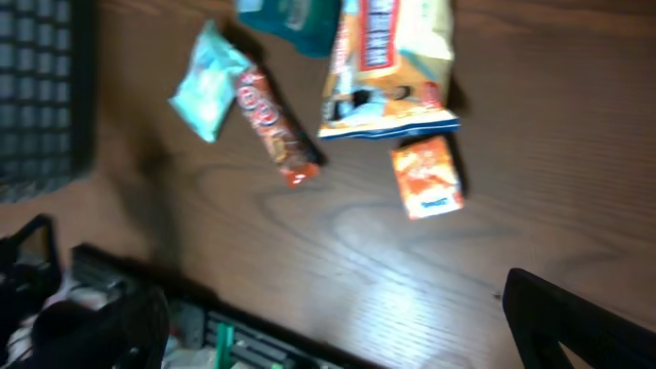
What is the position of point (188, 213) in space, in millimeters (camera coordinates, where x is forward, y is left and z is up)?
(477, 197, -44)

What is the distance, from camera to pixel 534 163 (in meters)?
0.31

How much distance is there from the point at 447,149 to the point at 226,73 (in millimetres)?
256

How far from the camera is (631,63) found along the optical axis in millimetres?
273

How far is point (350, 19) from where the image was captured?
0.29 m

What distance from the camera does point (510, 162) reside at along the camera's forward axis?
315 mm

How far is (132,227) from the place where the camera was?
525 mm

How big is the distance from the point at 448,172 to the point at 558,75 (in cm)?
12.7

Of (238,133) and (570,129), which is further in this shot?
(238,133)

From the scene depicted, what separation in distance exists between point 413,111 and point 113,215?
50.2cm

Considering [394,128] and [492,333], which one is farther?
[492,333]

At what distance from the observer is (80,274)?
22.08 inches

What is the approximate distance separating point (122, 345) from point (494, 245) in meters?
0.34

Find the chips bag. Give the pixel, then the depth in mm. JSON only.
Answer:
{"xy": [390, 62], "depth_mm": 321}

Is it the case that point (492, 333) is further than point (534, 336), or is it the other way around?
point (492, 333)

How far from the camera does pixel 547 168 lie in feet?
1.00

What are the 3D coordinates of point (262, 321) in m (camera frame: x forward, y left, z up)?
(0.448, 0.084, -0.187)

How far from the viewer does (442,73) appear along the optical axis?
1.020 feet
